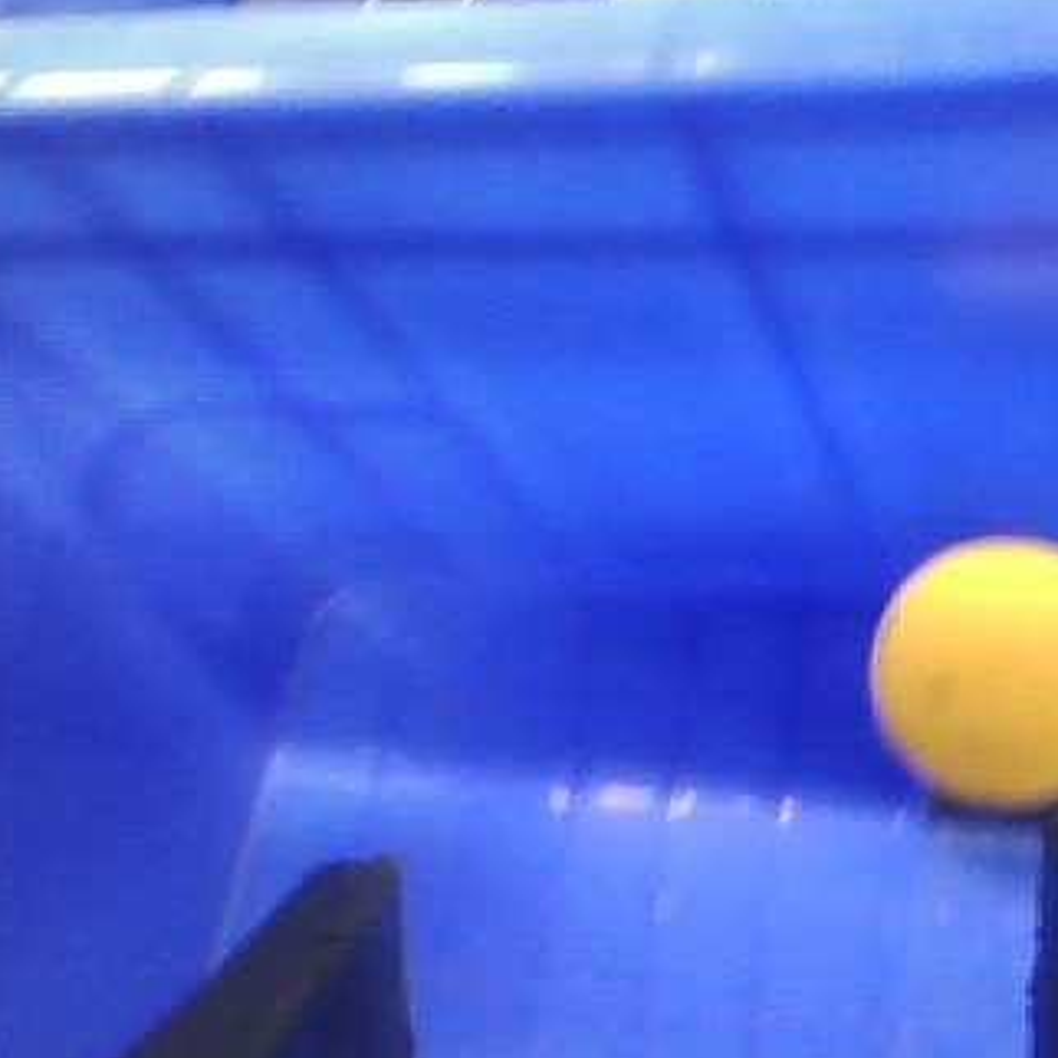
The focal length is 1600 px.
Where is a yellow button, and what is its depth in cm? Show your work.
Location: (1007, 648)
Endpoints: (1008, 537), (1008, 809)
Size in the image = 809 − 537 = 272 px
Physical size ≈ 3.8 cm
Distance = focal length × physical size ÷ size in the image = 1600 × 3.8 ÷ 272 = 22.4 cm
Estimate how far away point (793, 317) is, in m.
0.21
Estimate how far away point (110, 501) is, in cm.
27.5
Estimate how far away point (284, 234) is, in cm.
21.5
